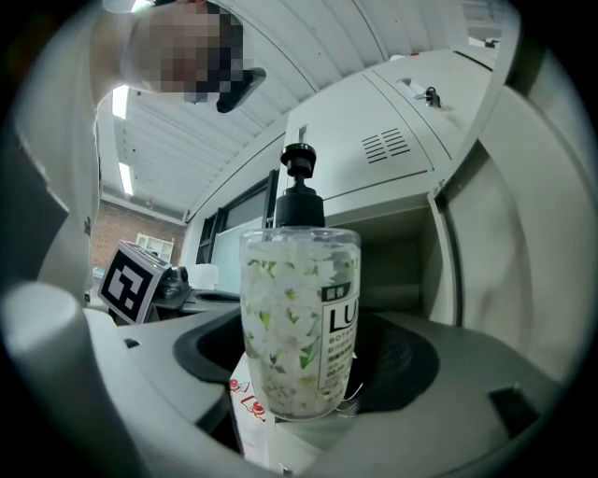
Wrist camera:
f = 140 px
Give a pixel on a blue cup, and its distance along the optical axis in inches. I can't see the blue cup here.
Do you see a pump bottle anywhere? Yes
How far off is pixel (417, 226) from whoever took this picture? Approximately 12.1 inches.
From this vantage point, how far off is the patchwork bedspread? I'd need a view that shows the patchwork bedspread, and this one doesn't.
